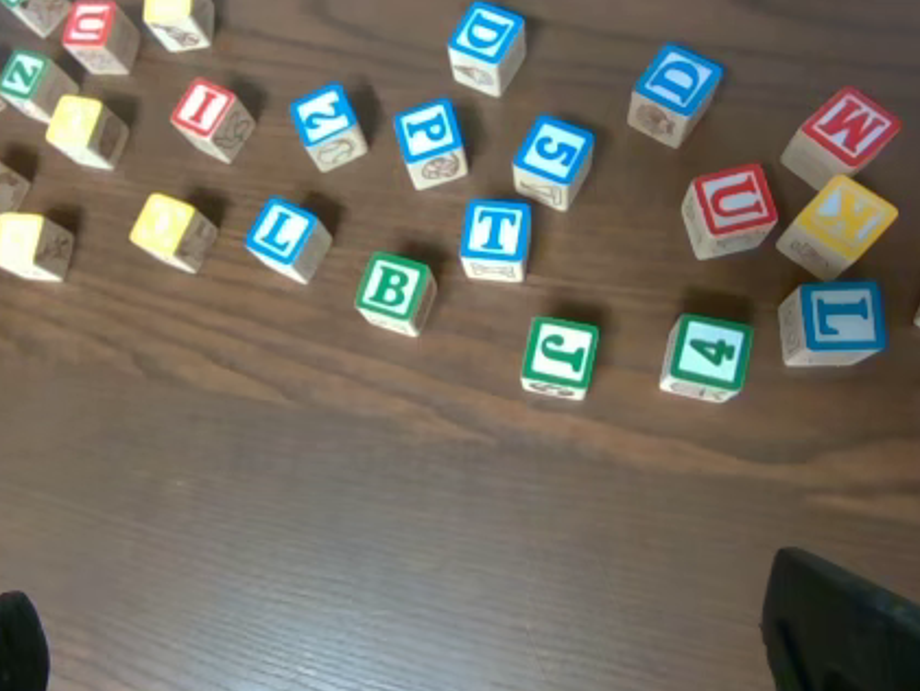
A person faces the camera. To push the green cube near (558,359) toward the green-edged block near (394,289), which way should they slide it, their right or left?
right

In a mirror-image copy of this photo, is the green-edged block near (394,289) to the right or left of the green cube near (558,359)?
right

